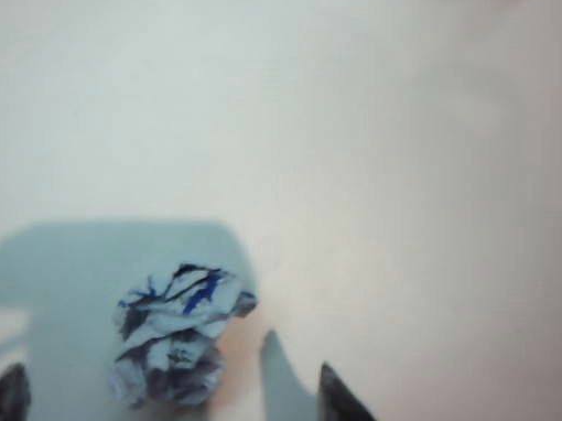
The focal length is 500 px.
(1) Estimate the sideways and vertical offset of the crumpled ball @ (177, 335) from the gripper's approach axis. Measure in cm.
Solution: 0.2 cm left, 2.0 cm down
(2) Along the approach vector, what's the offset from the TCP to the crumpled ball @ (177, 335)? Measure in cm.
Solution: 3.2 cm
